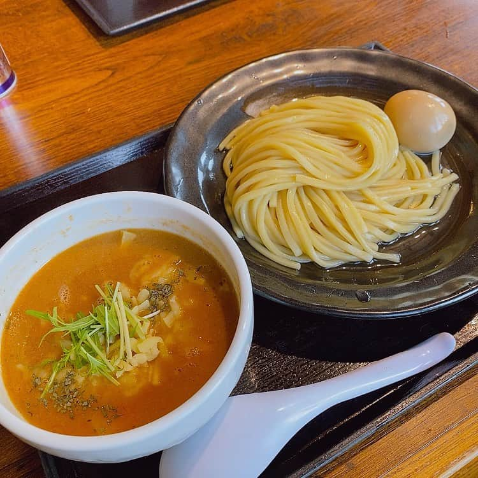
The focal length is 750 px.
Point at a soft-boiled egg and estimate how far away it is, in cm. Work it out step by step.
Location: (421, 120)
Endpoints: (389, 99), (450, 139)
Size in pixels = √((450 − 389)² + (139 − 99)²) = 73 px
Real size ≈ 5.7 cm
Distance from the camera = focal length × real size ÷ size in pixels = 750 × 5.7 ÷ 73 = 58.6 cm
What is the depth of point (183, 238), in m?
0.450
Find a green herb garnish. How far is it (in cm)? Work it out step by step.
Location: (96, 336)
Endpoints: (41, 393), (133, 313)
Size in pixels = √((133 − 41)² + (393 − 313)²) = 122 px
Real size ≈ 6.7 cm
Distance from the camera = focal length × real size ÷ size in pixels = 750 × 6.7 ÷ 122 = 41.2 cm
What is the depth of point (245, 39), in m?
0.736
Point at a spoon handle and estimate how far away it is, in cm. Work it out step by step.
Location: (370, 376)
Endpoints: (296, 407), (454, 342)
Size in pixels = √((454 − 296)² + (407 − 342)²) = 171 px
Real size ≈ 10.1 cm
Distance from the camera = focal length × real size ÷ size in pixels = 750 × 10.1 ÷ 171 = 44.3 cm
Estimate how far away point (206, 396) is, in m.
0.384
